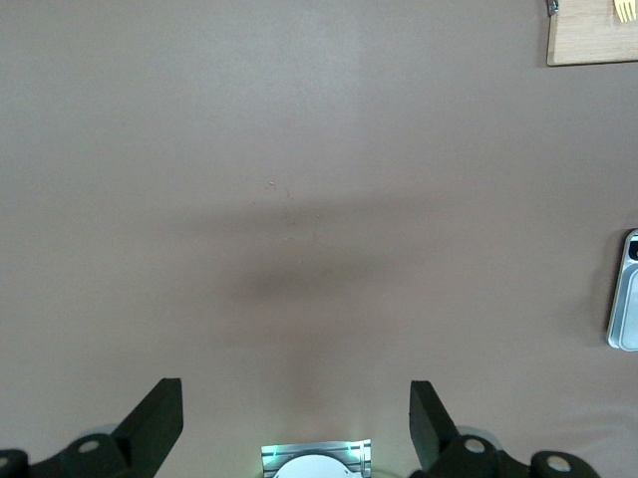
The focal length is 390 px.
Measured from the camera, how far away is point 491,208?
56.9 centimetres

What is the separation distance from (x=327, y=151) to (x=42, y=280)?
0.463 metres

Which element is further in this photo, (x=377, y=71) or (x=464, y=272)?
(x=464, y=272)

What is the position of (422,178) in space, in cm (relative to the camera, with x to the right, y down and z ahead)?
(14.3, -9.2, 55.1)

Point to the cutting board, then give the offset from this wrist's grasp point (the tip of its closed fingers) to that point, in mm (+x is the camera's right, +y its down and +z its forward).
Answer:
(588, 41), offset (360, -327, 338)

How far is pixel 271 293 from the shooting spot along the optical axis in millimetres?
595

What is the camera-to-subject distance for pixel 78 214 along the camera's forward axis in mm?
543

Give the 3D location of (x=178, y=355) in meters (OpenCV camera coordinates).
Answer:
(-0.231, 0.180, 0.620)

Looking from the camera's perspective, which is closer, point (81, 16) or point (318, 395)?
point (81, 16)

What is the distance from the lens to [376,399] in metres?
0.664

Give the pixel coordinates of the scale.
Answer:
(624,299)

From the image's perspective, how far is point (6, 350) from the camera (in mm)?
603

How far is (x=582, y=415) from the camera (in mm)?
696

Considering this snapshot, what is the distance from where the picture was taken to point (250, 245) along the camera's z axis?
569 mm

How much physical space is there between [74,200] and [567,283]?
75.4cm

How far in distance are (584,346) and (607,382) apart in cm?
9.6

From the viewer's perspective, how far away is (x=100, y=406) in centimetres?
64.4

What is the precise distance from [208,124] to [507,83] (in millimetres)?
406

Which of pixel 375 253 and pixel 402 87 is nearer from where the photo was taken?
pixel 402 87
